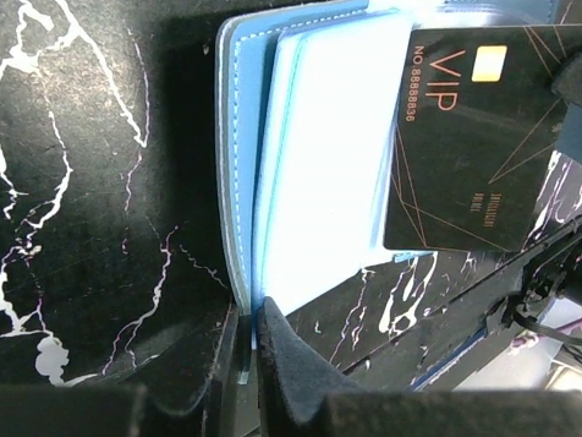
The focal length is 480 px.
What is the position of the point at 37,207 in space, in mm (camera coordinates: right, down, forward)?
(-55, -2, 100)

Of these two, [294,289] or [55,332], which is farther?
[294,289]

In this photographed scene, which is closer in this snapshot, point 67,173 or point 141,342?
point 67,173

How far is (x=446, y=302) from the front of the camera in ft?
1.008

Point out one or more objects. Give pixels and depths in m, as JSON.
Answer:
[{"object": "small blue bi-fold card holder", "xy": [323, 165], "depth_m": 0.135}]

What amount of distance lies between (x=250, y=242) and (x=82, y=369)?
2.36 inches

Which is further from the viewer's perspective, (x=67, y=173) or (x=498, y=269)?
(x=498, y=269)

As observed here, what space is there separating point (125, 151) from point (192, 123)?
19 millimetres

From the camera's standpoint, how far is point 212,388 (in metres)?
0.075

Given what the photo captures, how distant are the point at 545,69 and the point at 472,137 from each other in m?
0.028

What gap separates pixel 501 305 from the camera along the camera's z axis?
40.3 cm

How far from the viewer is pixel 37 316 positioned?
0.111 metres

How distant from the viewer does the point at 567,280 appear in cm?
44.8

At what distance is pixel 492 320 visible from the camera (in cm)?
39.7

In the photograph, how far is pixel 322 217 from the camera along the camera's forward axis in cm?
14.7

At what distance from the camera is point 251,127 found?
0.106m

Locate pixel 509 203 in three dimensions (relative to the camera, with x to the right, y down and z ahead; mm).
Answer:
(74, -5, 168)

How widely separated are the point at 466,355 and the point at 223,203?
13.39 inches
